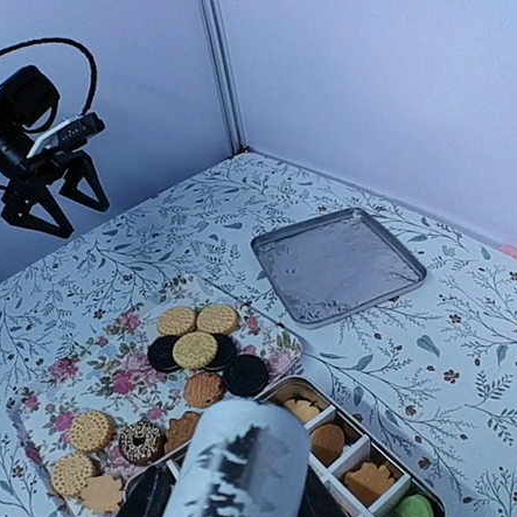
Looking at a transparency of this image from the side where it reads correctly, is the floral tray at (109, 376) to the right or left?
1: left 2: right
Answer:
1
If the hand sits mid-frame, which side of it, right or left, has more room to spare because of the golden round biscuit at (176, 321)?
1: right 2: left
Answer:
1
From the camera's view, which way should the gripper move to reach the golden round biscuit: right or left?
1: right 2: left
Answer:
2
Would the centre of the photo get closer to the floral tray at (109, 376) if the floral tray at (109, 376) were nudged slightly leftward?
1: no 2: yes
Answer:
1
